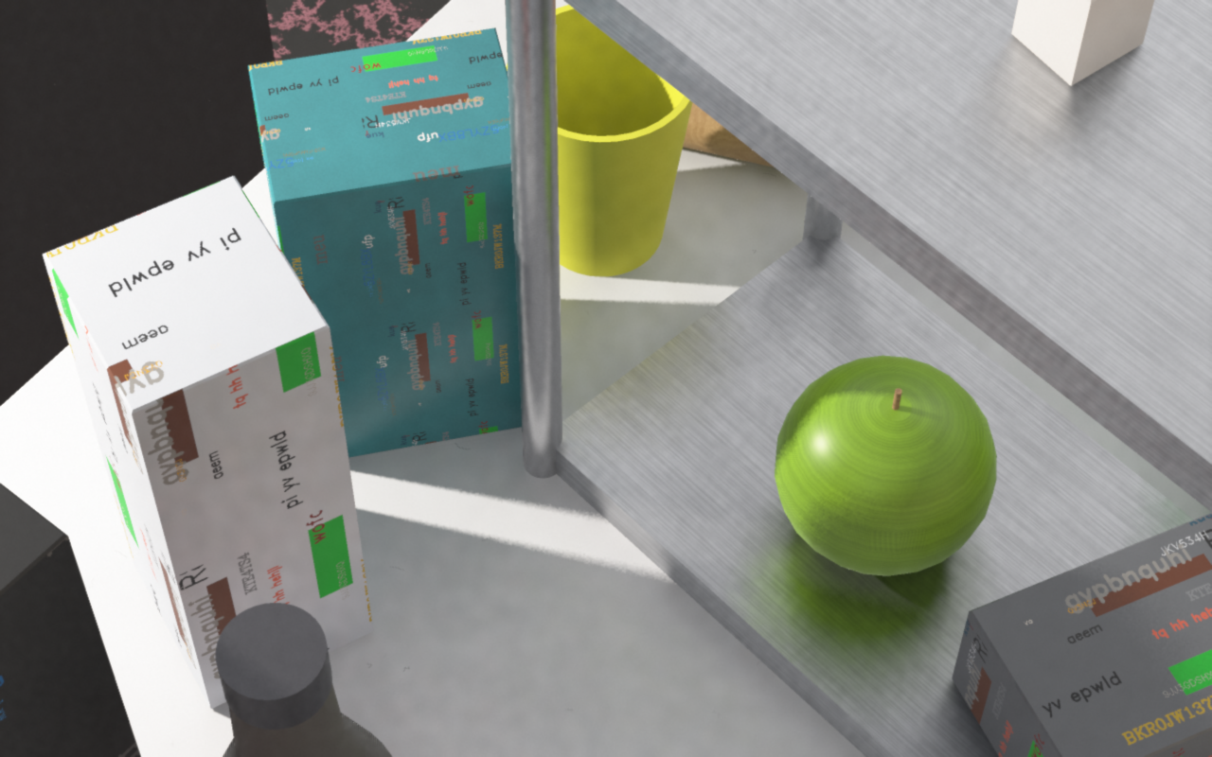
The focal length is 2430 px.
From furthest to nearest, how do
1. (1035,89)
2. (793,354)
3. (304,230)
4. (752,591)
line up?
(793,354) > (752,591) > (304,230) > (1035,89)

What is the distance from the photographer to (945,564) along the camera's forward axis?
0.92m

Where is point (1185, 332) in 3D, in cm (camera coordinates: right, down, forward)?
(15.4, -1.2, 64.6)

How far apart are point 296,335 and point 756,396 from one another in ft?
0.84

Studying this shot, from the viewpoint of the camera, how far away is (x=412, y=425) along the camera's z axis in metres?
0.96

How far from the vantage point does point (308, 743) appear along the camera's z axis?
0.67m

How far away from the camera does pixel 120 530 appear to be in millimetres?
948

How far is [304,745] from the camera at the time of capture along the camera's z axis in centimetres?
67.1

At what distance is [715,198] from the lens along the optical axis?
104.8 cm

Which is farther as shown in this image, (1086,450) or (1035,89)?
(1086,450)

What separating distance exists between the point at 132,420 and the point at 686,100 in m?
0.29

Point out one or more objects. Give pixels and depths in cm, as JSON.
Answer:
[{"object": "box", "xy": [216, 419], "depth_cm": 77.0}]

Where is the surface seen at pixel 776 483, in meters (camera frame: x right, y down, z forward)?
(0.063, 0.039, 0.901)

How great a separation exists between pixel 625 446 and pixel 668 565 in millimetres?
52

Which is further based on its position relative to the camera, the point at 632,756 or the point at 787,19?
the point at 632,756

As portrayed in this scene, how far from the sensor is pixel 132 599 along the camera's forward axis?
93.0 cm

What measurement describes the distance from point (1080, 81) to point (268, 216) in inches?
17.45

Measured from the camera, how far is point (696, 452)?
95.0cm
